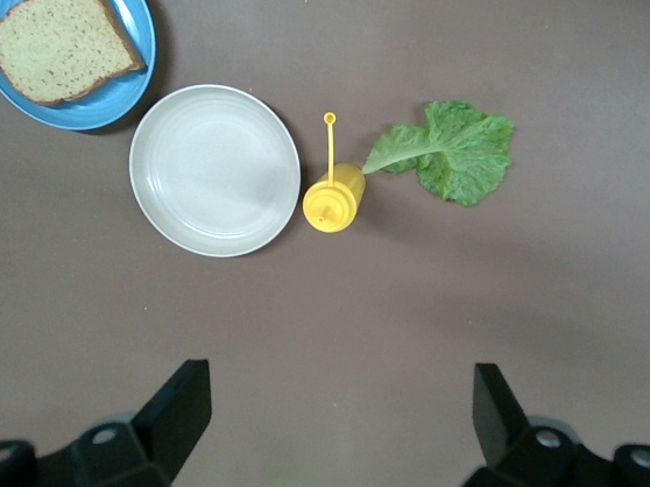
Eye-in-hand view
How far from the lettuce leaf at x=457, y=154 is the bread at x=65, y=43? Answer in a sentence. It comes to 44.7 centimeters.
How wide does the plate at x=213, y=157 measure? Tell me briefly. Close to 19.6 centimeters.
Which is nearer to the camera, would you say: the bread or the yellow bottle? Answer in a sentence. The yellow bottle is nearer.
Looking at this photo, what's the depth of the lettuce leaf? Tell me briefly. 50.7 centimeters from the camera.
